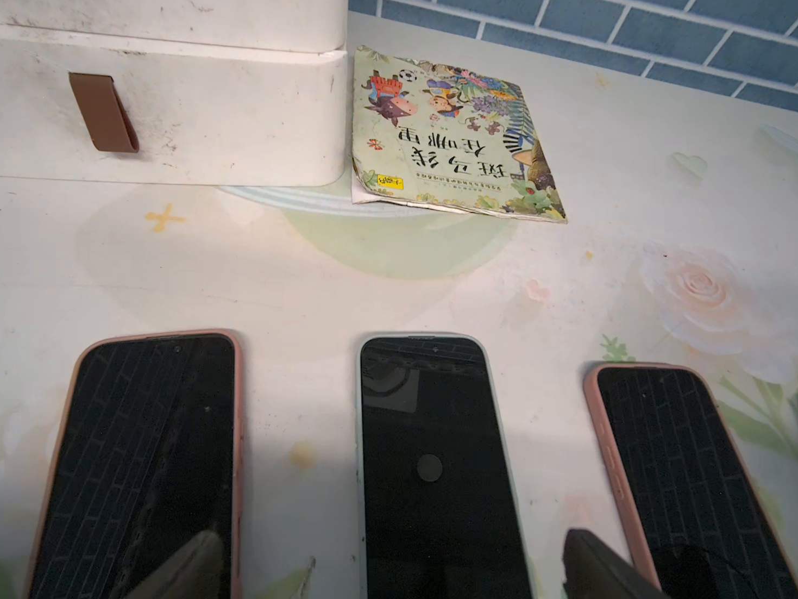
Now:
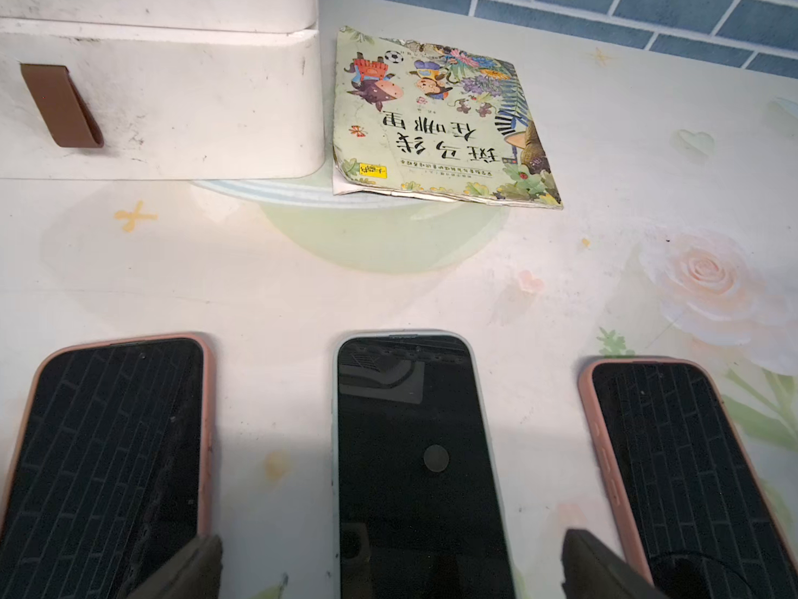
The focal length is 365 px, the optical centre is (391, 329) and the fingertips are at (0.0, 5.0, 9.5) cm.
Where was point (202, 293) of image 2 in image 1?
[229, 293]
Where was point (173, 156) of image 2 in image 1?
[202, 163]
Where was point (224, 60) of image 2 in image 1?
[259, 76]
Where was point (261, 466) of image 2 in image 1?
[288, 455]
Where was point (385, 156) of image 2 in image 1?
[401, 168]
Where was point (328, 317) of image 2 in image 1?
[349, 319]
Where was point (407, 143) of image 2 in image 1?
[422, 157]
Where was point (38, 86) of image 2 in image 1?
[83, 94]
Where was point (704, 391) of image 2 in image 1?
[701, 396]
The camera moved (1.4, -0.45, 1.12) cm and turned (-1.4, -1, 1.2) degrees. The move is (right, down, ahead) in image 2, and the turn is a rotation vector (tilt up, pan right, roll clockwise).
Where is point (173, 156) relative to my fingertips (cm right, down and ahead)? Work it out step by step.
Same point in image 1: (202, 163)
Lens distortion: small
Without the rotation = (202, 163) rotated by (1.4, 1, -1.2) degrees = (204, 158)
Shift in x = 204 - 173 = 31 px
Pixels from centre = 204 - 391 = -187 px
Depth = (focal length × move right - pixels from centre × move ahead) / shift = (365 × 1.4 - (-187) × 1.12) / 31 = (511 - (-209.44)) / 31 = 720.44 / 31 = 23.2 cm
Right of the camera ≈ -13.9 cm
Down from the camera ≈ -10.4 cm
From the fingertips = (right, down, depth) - fingertips = (-13.9, -10.4, 23.2) - (0.0, 5.0, 9.5) = (-13.9, -15.4, 13.7) cm
Would the fingertips close on that exact spot? no
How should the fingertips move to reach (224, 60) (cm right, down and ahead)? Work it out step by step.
Same point in image 1: (259, 76)
Lens distortion: small
Without the rotation = (259, 76) rotated by (1.4, 1, -1.2) degrees = (259, 67)
Shift in x = 259 - 224 = 35 px
Pixels from centre = 259 - 391 = -132 px
Depth = (focal length × move right - pixels from centre × move ahead) / shift = (365 × 1.4 - (-132) × 1.12) / 35 = (511 - (-147.84)) / 35 = 658.84 / 35 = 18.8 cm
Right of the camera ≈ -8.6 cm
Down from the camera ≈ -13.0 cm
From the fingertips = (right, down, depth) - fingertips = (-8.6, -13.0, 18.8) - (0.0, 5.0, 9.5) = (-8.6, -18.0, 9.3) cm
Would the fingertips close on that exact spot? no
